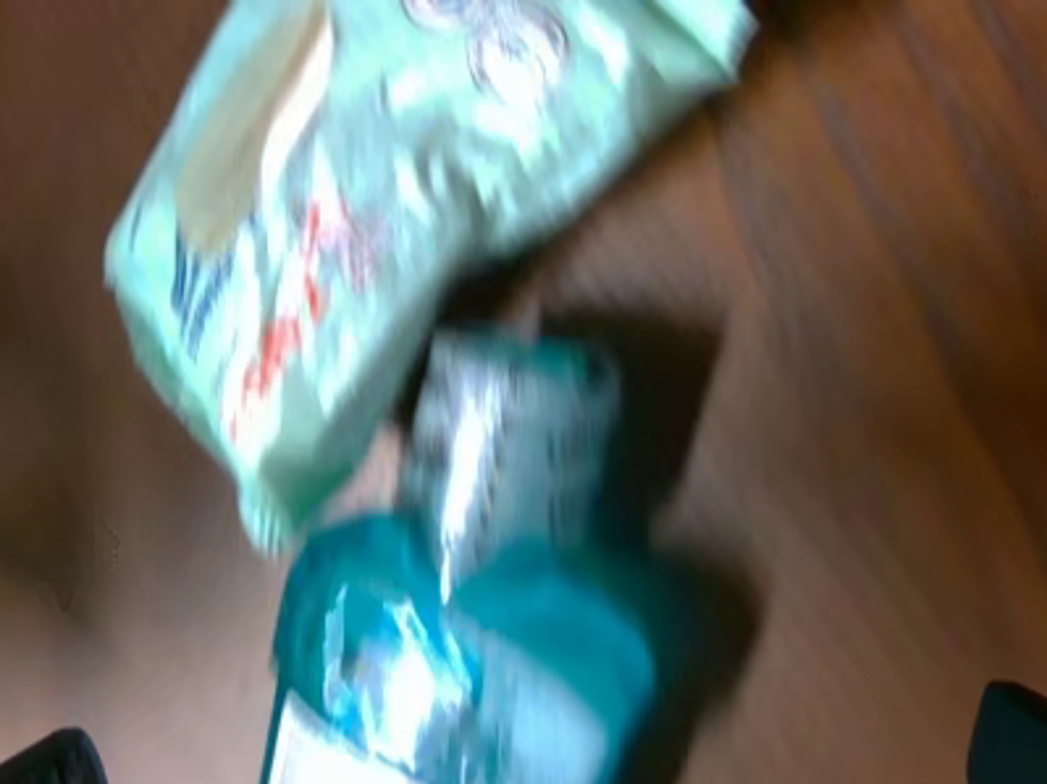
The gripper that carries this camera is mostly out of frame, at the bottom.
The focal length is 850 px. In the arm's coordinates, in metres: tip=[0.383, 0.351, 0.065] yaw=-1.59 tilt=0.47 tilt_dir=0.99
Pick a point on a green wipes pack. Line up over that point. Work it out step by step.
Green wipes pack: pixel (400, 132)
Where the gripper would land: (632, 630)
Gap right in the picture ~ -0.034 m
Gap up in the picture ~ 0.077 m
Picture right, in the arm's axes = (cos(yaw), sin(yaw)) = (cos(-1.59), sin(-1.59)) = (-0.019, -1.000)
Picture up, in the arm's axes = (-sin(yaw), cos(yaw)) = (1.000, -0.019)
Move = gap right * picture right + gap up * picture up = -0.034 * (-0.019, -1.000) + 0.077 * (1.000, -0.019) = (0.078, 0.033) m
Target = tip + move = (0.383, 0.351) + (0.078, 0.033) = (0.461, 0.384) m
Distance to move = sqrt(0.078**2 + 0.033**2) = 0.085 m
Lined up to begin with (within 0.02 m)? 0.085 >= 0.02, so no
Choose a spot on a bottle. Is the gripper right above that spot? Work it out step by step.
Bottle: pixel (463, 646)
Where the gripper would land: (632, 630)
Gap right in the picture ~ -0.025 m
Gap up in the picture ~ -0.002 m
Picture right, in the arm's axes = (cos(yaw), sin(yaw)) = (cos(-1.59), sin(-1.59)) = (-0.019, -1.000)
Picture up, in the arm's axes = (-sin(yaw), cos(yaw)) = (1.000, -0.019)
Move = gap right * picture right + gap up * picture up = -0.025 * (-0.019, -1.000) + (-0.002) * (1.000, -0.019) = (-0.002, 0.025) m
Target = tip + move = (0.383, 0.351) + (-0.002, 0.025) = (0.381, 0.376) m
Distance to move = sqrt((-0.002)**2 + 0.025**2) = 0.025 m
Lined up (within 0.02 m)? 0.025 >= 0.02, so no
